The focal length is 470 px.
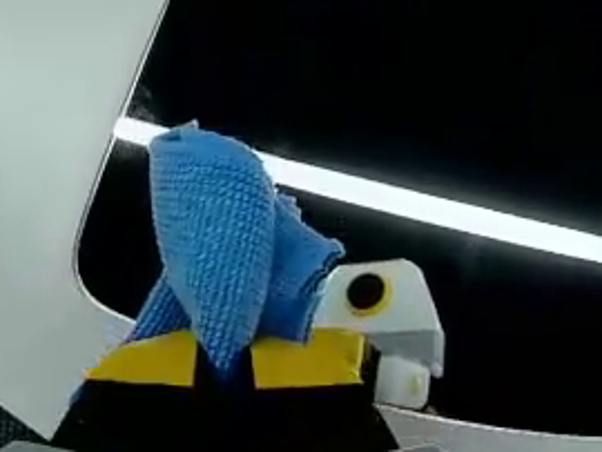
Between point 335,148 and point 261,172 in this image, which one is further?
point 335,148

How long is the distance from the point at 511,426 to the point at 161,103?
0.526 ft

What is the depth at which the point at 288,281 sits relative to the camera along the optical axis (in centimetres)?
10.6

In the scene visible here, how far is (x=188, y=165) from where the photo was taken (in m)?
0.099

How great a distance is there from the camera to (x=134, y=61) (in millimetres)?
165

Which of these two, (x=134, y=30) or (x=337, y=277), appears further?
(x=134, y=30)

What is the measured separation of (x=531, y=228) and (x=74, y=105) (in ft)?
0.562

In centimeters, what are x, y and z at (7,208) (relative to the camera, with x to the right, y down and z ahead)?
(-11.7, -0.3, 16.3)

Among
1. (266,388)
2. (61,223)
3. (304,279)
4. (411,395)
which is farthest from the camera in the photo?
(61,223)

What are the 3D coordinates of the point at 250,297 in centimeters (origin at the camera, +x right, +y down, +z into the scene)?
(-1.0, 1.5, 9.8)

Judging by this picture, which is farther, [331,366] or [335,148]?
[335,148]

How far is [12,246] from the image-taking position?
16.1 centimetres

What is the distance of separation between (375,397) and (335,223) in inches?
2.14

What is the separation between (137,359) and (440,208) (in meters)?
0.095

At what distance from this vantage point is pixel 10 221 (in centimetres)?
16.2

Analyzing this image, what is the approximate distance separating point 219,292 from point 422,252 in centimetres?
6.7

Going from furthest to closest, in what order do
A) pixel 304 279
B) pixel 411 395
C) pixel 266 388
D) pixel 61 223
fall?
pixel 61 223, pixel 411 395, pixel 304 279, pixel 266 388

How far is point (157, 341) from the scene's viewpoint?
0.095m

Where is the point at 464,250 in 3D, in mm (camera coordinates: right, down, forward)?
(49, 9, 136)

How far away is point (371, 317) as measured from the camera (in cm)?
13.2

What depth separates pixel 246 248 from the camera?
0.098 m

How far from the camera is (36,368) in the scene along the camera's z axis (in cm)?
15.2

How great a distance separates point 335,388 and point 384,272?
0.054 m
